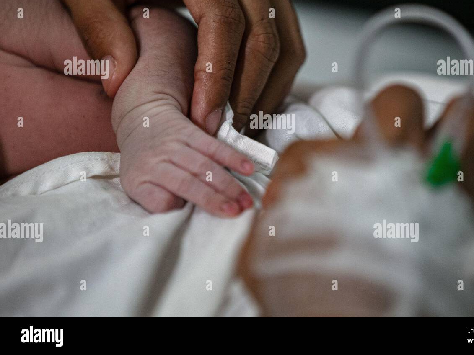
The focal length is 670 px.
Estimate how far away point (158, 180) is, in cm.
30.8
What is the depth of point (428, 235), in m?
0.237
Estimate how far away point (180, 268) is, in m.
0.284
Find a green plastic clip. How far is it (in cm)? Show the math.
Location: (443, 166)
Edge pixels: (435, 186), (451, 142)
Size in pixels = sqrt((451 - 435)^2 + (186 - 142)^2) = 47 px
Real size ≈ 1.7 cm
Depth = focal length * real size / size in pixels = 670 * 1.7 / 47 = 24.2 cm
